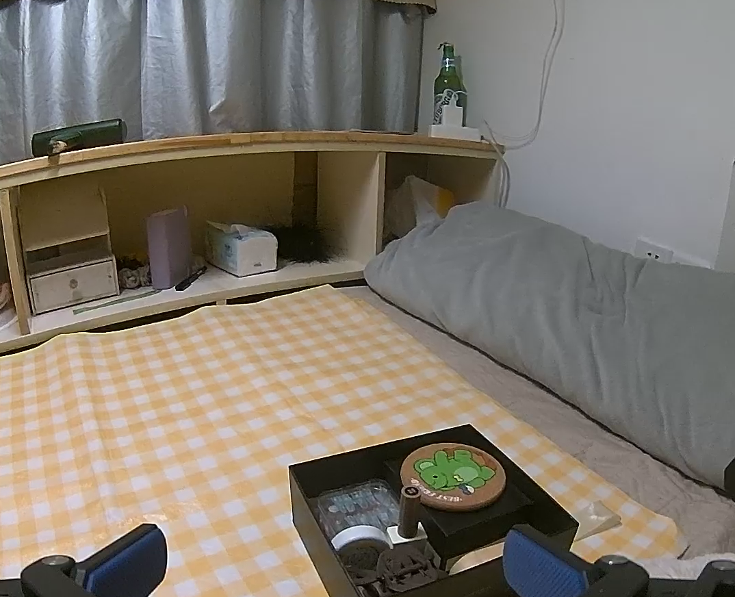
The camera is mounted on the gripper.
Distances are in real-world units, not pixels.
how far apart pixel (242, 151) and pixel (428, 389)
520 millimeters.
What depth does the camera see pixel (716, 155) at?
766 millimeters.
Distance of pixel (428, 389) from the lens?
712 millimeters.
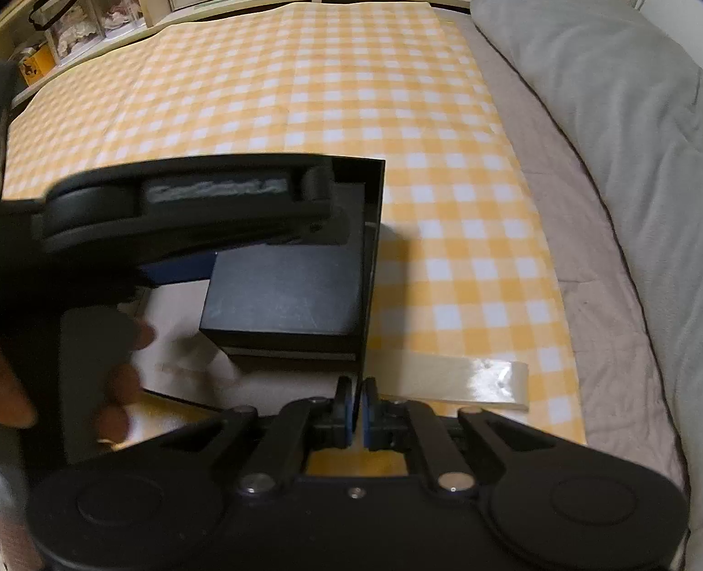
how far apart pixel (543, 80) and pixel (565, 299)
300 millimeters.
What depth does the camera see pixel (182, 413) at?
208 millimeters.
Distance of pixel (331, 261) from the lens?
193 millimeters.
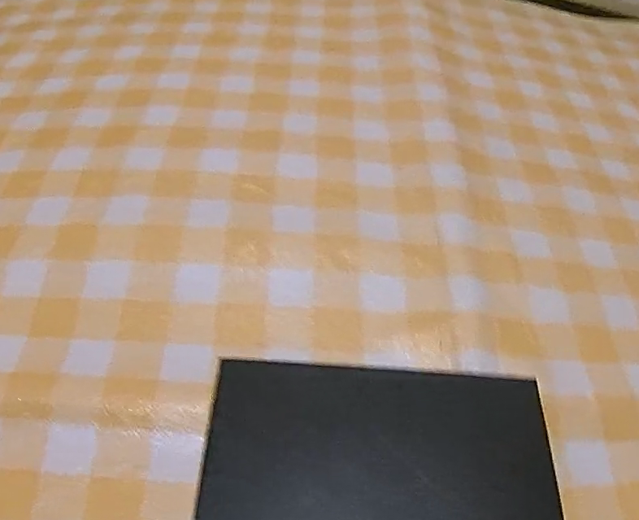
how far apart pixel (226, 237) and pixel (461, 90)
202 millimeters.
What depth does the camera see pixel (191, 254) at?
266 millimeters.
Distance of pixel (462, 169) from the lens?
325 millimeters.
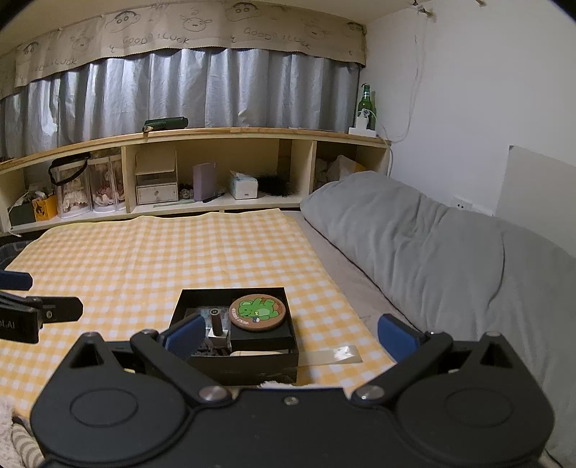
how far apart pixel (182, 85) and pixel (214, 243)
783 millimeters.
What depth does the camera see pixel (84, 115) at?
840 millimeters.
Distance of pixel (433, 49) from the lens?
691 millimeters.
